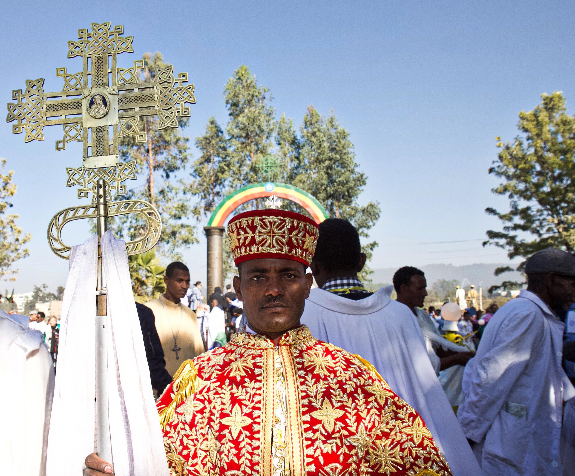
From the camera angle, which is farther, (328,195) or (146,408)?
(328,195)

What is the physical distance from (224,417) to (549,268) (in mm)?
3253

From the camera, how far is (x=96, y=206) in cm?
210

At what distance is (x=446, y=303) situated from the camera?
7180mm

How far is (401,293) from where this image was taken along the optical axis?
17.4 feet

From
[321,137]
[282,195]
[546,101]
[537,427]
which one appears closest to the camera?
[537,427]

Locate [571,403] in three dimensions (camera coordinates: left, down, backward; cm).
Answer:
(-229, 133, -402)

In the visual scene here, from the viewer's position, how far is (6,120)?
2.34 m

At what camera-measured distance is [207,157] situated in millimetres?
33062

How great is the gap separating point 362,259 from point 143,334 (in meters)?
2.60

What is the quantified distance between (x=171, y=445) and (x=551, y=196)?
28649mm

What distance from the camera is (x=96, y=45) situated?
228cm

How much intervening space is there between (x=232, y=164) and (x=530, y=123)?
57.5 feet

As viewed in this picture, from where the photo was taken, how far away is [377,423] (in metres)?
1.89

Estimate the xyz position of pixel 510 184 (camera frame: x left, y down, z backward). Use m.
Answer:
(-12.47, -2.99, -27.89)

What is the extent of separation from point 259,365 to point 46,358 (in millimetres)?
854

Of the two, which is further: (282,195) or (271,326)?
(282,195)

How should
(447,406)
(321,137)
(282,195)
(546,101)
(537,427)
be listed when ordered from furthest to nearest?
(321,137)
(546,101)
(282,195)
(537,427)
(447,406)

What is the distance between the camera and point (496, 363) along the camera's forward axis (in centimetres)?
386

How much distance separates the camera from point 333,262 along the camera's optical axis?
304 cm

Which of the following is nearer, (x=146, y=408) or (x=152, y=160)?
(x=146, y=408)

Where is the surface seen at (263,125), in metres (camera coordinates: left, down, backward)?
(1.55, -7.31, -32.53)

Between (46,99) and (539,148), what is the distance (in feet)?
96.6
